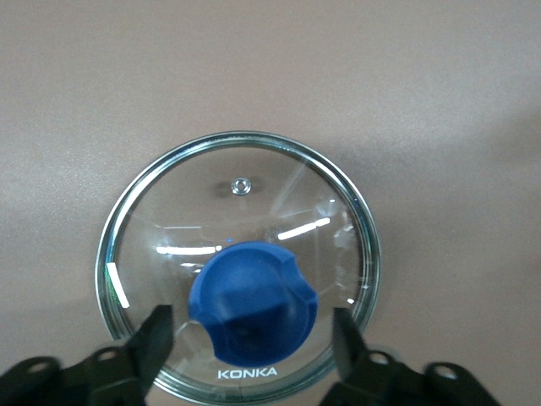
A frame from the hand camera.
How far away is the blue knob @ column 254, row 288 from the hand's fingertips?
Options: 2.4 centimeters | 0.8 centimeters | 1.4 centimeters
2.4 centimeters
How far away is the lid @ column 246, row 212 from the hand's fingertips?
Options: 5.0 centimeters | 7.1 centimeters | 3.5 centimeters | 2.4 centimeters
7.1 centimeters
